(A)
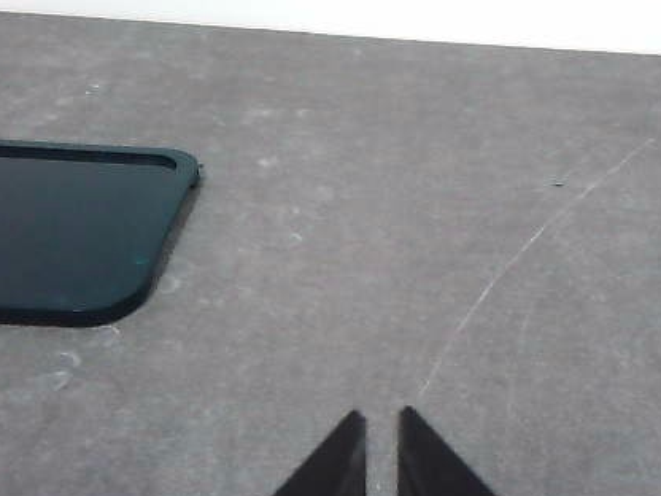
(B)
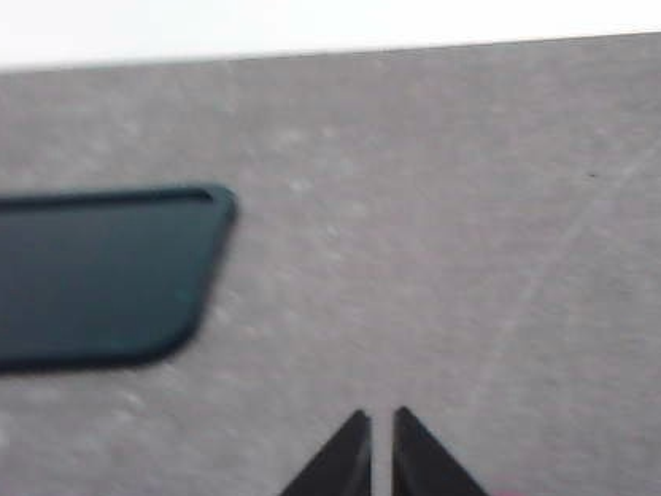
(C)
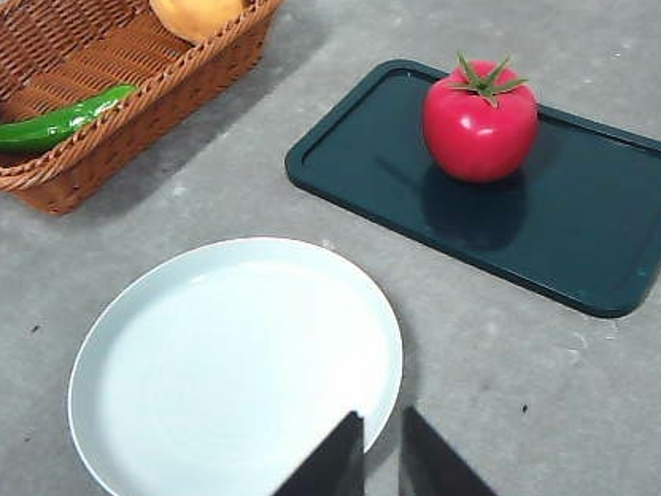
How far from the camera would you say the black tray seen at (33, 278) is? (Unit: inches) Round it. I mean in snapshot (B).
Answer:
About 15in from the camera.
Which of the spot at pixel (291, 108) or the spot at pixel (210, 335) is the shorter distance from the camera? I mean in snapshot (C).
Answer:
The spot at pixel (210, 335) is closer.
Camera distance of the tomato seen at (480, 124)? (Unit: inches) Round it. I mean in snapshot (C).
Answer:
Estimated at 18in.
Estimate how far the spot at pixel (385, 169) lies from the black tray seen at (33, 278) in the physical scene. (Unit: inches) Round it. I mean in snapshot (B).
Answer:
9in or so.
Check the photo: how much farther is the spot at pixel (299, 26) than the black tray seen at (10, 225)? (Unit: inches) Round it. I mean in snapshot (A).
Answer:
12in, approximately.
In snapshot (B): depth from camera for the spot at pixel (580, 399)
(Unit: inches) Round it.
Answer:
The camera is 11in from the spot at pixel (580, 399).
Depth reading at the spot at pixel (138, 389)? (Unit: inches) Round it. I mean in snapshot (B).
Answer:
About 12in.
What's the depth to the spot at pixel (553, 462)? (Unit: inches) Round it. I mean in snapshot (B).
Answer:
10in or so.
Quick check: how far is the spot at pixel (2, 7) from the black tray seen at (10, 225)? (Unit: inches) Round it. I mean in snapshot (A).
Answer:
That's roughly 16in.
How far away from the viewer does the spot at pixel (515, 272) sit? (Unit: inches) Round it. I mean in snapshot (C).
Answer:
It's roughly 17in from the lens.
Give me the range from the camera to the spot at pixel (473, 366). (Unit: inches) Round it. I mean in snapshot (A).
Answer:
Maybe 12in.
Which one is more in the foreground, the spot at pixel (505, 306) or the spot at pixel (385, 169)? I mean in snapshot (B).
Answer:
The spot at pixel (505, 306), by the look of it.
